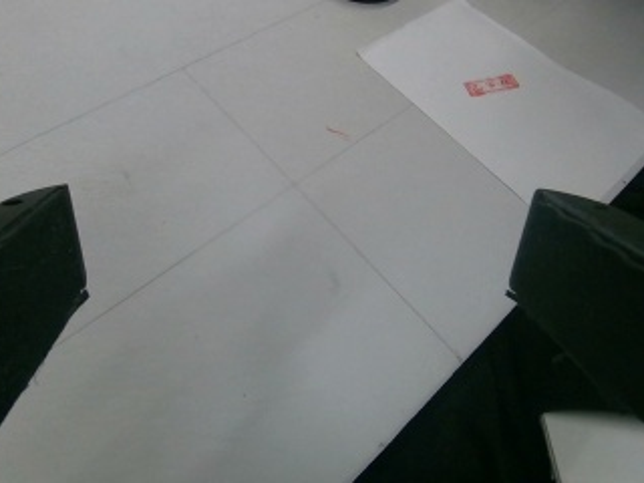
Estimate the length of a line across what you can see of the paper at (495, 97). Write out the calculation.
True size ≈ 15.2 cm
Edges: (397, 32), (620, 180)
Size in the image = √((620 − 397)² + (180 − 32)²) = 268 px
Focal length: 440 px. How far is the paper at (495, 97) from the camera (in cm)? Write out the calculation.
Distance from the camera = focal length × true size / size in the image = 440 × 15.2 / 268 = 25.0 cm
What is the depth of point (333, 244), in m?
0.199
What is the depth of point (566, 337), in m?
0.075
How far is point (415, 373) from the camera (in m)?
0.177
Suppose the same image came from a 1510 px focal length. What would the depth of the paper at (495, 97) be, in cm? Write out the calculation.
Distance from the camera = focal length × true size / size in the image = 1510 × 15.2 / 268 = 85.6 cm
